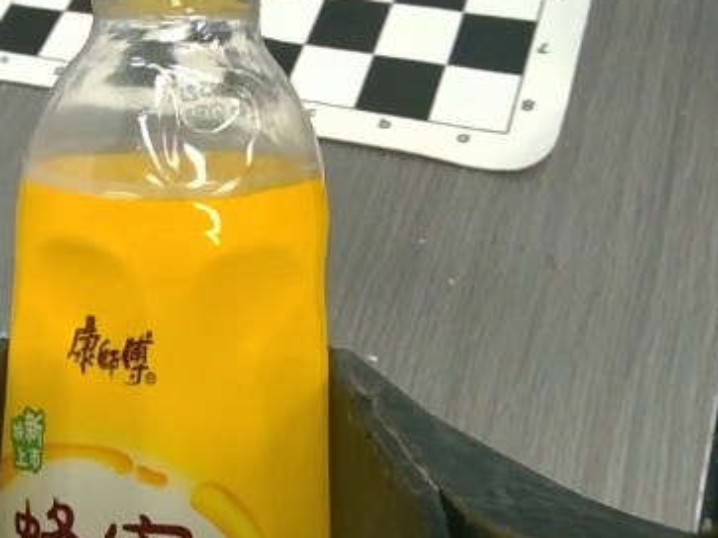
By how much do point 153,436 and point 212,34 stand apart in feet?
0.18

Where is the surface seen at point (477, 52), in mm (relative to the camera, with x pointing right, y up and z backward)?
(57, 109, -451)

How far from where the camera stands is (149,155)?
0.11 meters

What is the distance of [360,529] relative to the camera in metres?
0.11

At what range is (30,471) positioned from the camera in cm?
11.6

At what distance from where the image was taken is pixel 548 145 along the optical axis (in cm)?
42.1

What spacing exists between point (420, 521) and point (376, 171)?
33.9 cm

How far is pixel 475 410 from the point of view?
0.36 m

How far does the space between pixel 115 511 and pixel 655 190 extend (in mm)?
342

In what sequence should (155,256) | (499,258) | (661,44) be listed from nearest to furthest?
(155,256) → (499,258) → (661,44)

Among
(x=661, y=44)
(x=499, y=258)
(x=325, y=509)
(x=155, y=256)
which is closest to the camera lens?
(x=155, y=256)

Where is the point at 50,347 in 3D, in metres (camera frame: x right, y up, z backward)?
(-0.043, -0.011, -0.113)

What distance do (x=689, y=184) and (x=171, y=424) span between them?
34.5cm

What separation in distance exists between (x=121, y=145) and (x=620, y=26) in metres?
0.40

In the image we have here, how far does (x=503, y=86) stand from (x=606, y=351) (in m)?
0.14

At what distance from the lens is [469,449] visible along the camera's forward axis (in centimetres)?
10.0

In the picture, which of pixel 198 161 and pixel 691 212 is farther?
pixel 691 212

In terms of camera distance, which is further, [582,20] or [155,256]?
[582,20]

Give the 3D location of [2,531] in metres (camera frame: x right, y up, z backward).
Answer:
(-0.053, -0.040, -0.121)

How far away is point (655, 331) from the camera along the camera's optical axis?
0.38 metres

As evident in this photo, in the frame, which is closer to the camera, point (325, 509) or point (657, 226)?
point (325, 509)

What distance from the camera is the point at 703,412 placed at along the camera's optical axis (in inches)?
14.16

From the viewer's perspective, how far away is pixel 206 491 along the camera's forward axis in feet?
0.38
